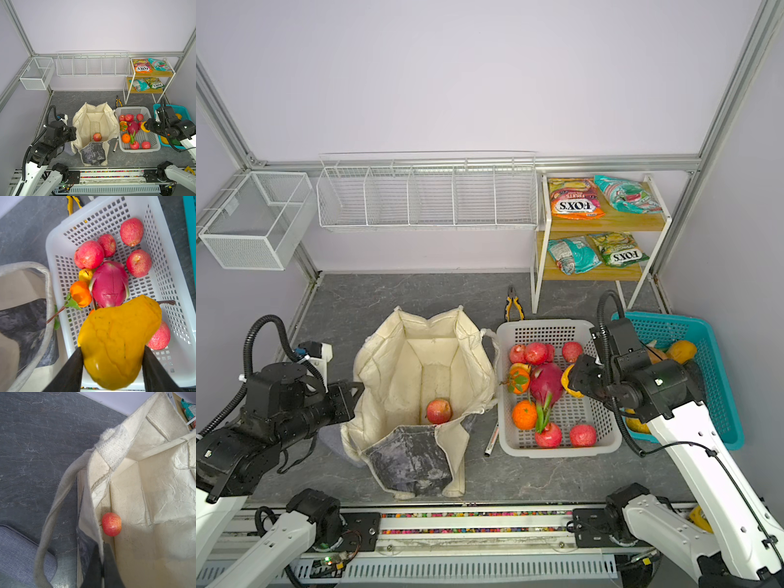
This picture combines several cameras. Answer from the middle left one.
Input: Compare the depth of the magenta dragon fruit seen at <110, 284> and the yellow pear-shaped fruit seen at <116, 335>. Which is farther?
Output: the magenta dragon fruit
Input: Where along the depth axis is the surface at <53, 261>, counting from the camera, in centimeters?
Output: 28.9 centimeters
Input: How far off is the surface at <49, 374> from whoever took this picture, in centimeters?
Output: 29.4 centimeters
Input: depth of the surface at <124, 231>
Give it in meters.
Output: 0.242 meters
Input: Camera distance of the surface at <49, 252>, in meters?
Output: 0.291 meters
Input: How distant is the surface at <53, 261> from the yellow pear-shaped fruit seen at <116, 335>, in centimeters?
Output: 26.4 centimeters
